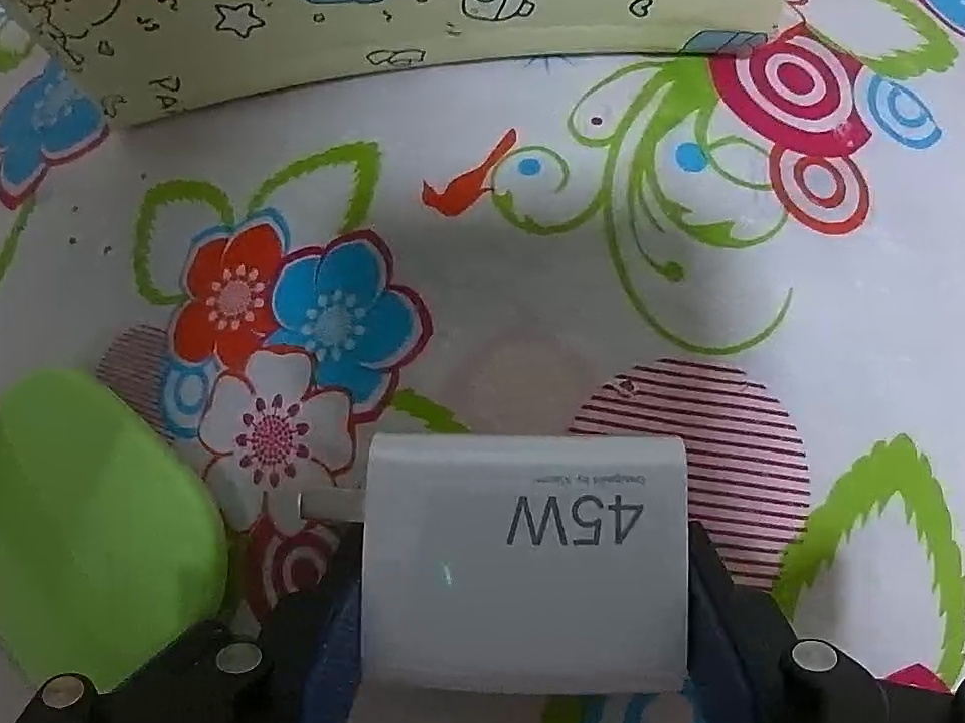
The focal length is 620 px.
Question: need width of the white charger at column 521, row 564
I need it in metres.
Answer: Maybe 0.054 metres.

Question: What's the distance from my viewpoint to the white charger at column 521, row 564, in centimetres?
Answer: It's 9.9 centimetres away.

